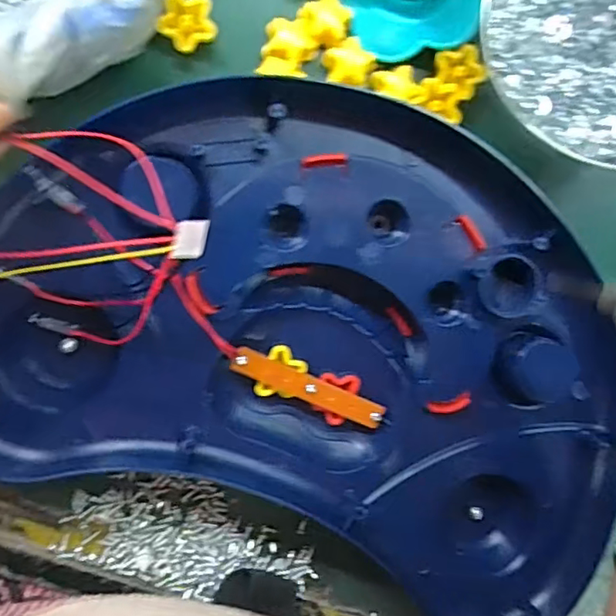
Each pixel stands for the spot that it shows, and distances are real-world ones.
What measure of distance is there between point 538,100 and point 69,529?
0.327 m

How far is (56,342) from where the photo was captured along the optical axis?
10.97 inches

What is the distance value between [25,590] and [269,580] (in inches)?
5.24

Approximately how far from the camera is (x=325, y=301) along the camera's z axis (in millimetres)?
297

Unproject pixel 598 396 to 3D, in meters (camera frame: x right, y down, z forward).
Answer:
(0.156, 0.047, 0.302)

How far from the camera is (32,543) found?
0.300m

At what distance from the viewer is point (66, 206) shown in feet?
0.835

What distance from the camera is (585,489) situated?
0.994 feet

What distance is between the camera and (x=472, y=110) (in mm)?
299

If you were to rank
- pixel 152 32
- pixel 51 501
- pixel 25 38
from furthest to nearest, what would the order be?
pixel 51 501
pixel 152 32
pixel 25 38

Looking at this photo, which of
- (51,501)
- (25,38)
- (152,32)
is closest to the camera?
(25,38)

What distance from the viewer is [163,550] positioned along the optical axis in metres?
0.309

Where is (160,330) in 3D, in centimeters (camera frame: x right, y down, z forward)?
(-7.2, 1.1, 27.4)

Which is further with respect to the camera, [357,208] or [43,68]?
[357,208]

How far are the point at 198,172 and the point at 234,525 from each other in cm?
19.2

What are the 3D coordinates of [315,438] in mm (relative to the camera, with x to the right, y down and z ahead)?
(4, 68, 293)

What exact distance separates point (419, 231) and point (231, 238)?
0.094m

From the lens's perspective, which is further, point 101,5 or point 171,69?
point 171,69

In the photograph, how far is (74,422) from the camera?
0.273 m

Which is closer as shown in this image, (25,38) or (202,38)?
(25,38)

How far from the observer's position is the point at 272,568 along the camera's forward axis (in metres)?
0.320

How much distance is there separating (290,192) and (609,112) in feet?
0.545

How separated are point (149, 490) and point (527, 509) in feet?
0.679
